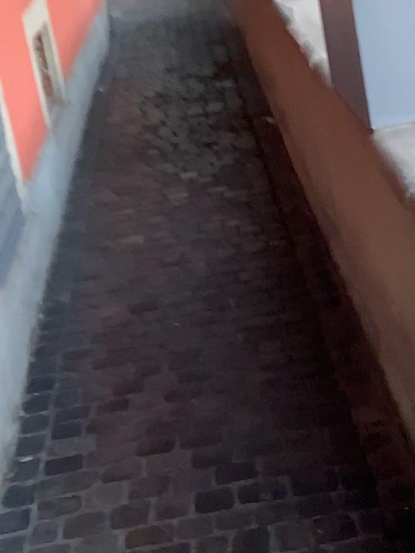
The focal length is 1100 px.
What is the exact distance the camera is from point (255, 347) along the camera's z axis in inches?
123

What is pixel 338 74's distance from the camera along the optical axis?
2.48 meters

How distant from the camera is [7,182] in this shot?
3907 mm

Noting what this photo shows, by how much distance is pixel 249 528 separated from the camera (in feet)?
7.77

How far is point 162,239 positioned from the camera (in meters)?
4.03

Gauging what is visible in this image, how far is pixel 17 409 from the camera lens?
2.96 metres

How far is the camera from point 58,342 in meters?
3.33

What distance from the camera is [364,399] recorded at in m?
2.71
